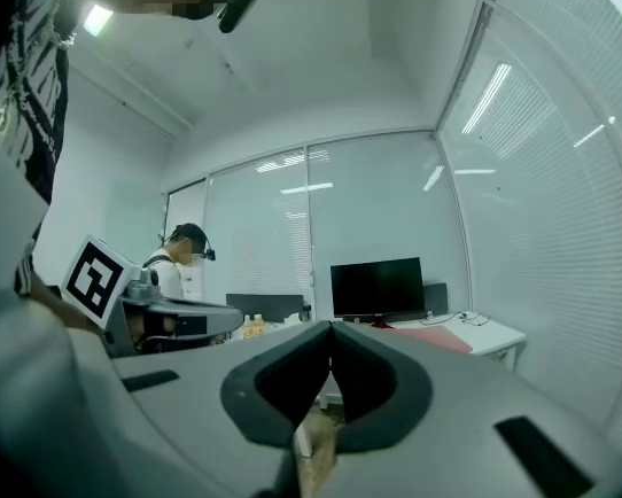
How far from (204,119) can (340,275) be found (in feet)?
10.511

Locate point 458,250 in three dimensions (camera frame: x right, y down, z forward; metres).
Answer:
(1.165, 0.031, 1.101)

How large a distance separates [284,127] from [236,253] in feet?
4.821

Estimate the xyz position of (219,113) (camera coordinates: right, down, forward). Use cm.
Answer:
(-148.5, -208.1, 212.8)

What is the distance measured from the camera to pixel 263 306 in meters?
1.471

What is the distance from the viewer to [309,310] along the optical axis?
47.98 inches

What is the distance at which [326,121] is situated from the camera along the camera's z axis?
157.9 centimetres

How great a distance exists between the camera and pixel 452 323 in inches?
35.14

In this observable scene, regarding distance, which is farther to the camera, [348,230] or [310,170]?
[310,170]

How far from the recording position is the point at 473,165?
0.827 m

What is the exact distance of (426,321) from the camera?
40.60 inches

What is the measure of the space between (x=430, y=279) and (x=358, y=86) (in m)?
2.245

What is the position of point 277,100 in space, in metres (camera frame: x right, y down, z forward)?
(-0.491, -1.923, 1.817)

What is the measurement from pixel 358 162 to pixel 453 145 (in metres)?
0.849

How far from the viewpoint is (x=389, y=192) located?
1.319 m

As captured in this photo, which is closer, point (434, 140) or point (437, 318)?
point (437, 318)

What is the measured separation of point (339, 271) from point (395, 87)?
7.120ft

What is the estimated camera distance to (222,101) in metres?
2.114

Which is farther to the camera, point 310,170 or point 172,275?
point 310,170

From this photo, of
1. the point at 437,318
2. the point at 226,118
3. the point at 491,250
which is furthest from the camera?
the point at 226,118

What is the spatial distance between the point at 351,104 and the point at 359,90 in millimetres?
292

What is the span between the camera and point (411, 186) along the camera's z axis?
1267mm

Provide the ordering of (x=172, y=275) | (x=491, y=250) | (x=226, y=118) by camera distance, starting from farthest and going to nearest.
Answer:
1. (x=226, y=118)
2. (x=491, y=250)
3. (x=172, y=275)
